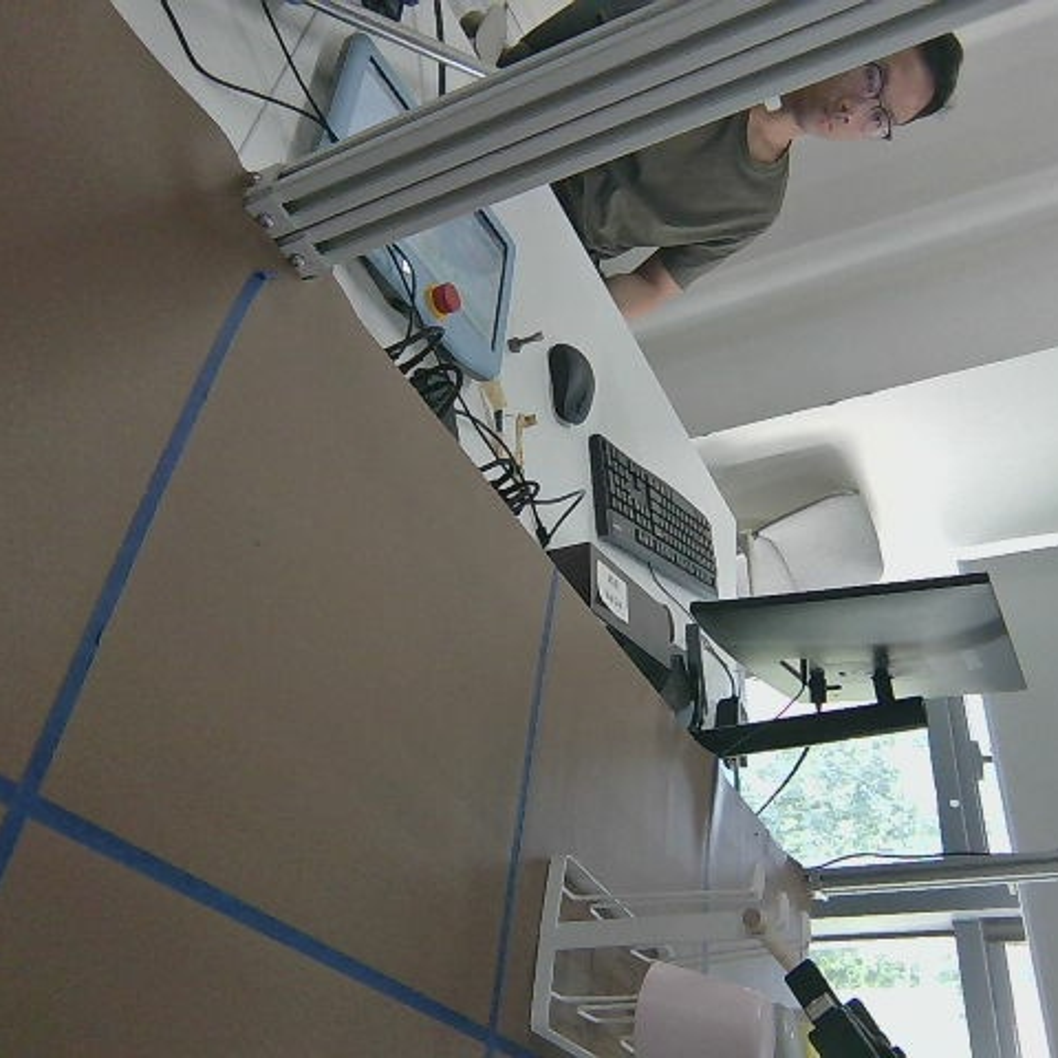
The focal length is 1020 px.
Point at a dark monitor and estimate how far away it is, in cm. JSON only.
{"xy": [909, 638], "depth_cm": 117.5}
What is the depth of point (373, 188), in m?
0.607
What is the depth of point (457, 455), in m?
0.815
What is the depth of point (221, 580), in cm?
55.3
